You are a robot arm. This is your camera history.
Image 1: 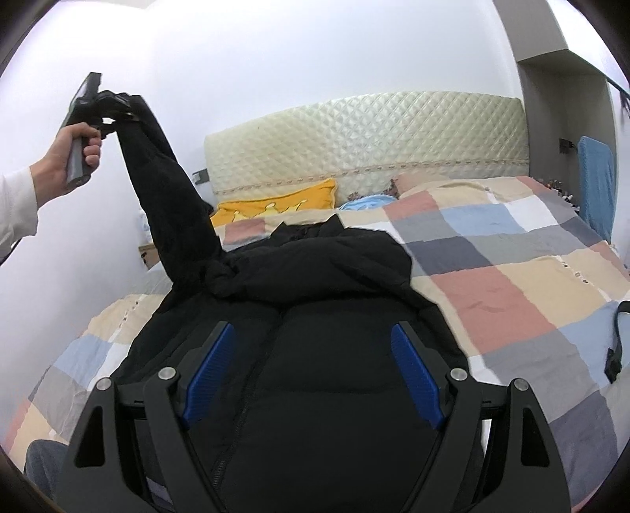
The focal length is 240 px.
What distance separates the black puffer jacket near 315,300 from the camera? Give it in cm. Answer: 41.6
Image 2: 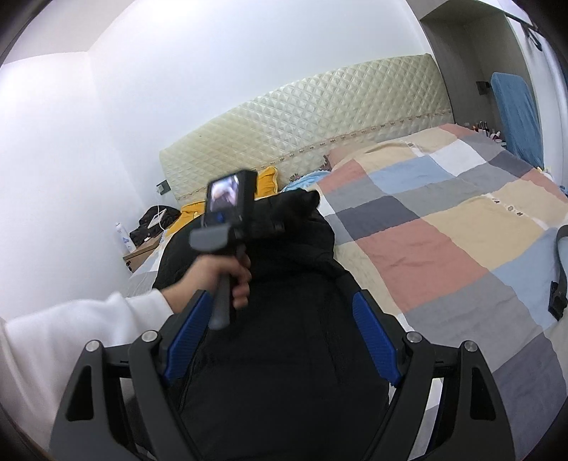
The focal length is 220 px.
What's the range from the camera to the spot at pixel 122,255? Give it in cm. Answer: 123.6
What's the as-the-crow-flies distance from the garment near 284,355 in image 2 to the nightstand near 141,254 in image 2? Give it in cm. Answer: 129.3
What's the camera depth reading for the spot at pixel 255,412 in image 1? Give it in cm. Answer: 23.1
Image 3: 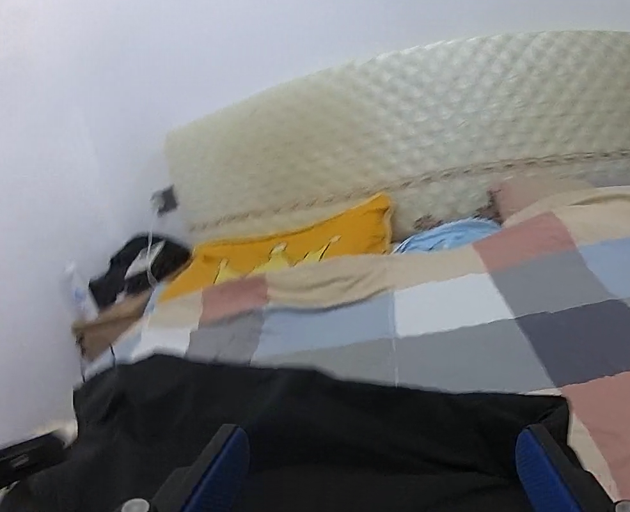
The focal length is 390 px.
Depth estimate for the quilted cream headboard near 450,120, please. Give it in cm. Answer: 93.3
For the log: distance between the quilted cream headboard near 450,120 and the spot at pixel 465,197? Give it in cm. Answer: 20.9
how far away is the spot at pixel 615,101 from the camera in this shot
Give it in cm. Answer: 74.0
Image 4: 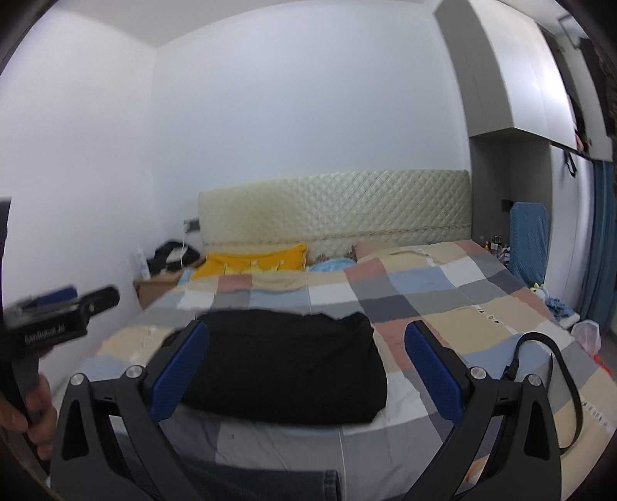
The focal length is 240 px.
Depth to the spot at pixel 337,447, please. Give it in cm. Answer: 33.2
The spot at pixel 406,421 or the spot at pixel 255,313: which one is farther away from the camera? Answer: spot at pixel 255,313
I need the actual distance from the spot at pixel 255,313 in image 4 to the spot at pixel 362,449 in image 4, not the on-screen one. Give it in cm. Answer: 41.8
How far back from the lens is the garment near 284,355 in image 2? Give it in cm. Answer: 24.7
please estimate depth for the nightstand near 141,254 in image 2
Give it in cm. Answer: 117.4
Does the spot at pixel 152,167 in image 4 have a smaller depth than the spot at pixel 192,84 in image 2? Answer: Nope
